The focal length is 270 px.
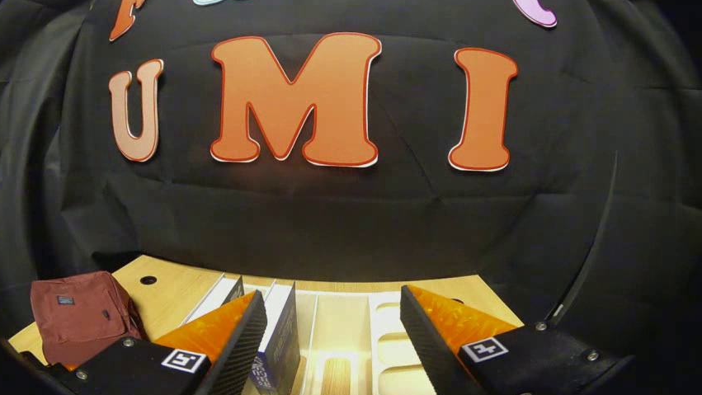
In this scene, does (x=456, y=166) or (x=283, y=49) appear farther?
(x=456, y=166)

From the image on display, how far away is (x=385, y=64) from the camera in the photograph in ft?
1.453

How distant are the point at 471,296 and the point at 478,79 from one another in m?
0.601

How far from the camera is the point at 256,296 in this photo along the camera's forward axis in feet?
0.453

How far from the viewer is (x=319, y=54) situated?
1.426ft

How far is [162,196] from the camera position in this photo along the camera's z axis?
583 mm

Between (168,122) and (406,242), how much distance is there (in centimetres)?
65.4

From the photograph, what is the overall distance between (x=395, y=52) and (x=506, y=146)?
327 mm

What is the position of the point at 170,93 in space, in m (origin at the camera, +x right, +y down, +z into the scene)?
(-0.412, -0.268, 0.467)

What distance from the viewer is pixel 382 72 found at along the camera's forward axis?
448 millimetres

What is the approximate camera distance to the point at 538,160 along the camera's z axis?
0.523 meters

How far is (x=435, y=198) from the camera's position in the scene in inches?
22.03

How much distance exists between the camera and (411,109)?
0.476 meters

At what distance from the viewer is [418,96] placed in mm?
467

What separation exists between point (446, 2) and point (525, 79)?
10.25 inches

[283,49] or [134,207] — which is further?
[134,207]

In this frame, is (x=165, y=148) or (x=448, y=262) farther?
(x=448, y=262)

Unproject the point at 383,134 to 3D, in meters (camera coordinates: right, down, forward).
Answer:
(0.063, -0.133, 0.493)

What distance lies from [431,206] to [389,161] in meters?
0.154

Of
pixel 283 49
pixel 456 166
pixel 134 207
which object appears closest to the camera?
pixel 283 49

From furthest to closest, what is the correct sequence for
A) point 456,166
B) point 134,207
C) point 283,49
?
point 134,207 > point 456,166 > point 283,49

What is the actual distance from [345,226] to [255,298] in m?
0.463

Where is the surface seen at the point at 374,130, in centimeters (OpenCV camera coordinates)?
(4.7, -14.2, 49.0)
